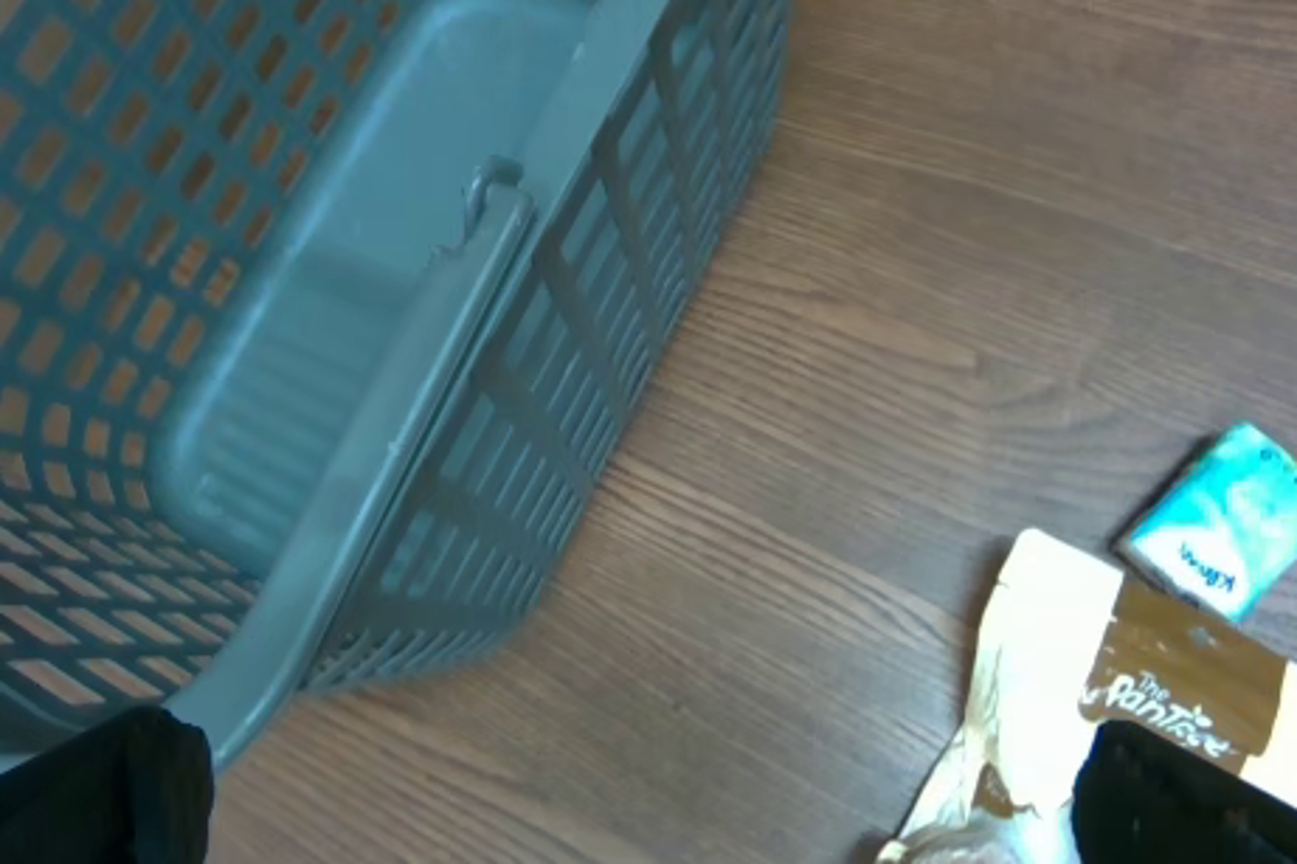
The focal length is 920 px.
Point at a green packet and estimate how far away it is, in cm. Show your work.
Position in the image: (1244, 510)
Opposite edges: (1171, 590), (1294, 458)
Size in pixels = sqrt((1294 - 1171)^2 + (590 - 458)^2) = 180 px
Actual size ≈ 7.7 cm
Distance = focal length * actual size / size in pixels = 920 * 7.7 / 180 = 39.4 cm
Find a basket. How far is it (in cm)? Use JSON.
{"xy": [226, 212], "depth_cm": 46.8}
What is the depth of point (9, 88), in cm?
35.8
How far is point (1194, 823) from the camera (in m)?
0.076
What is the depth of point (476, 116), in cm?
51.4
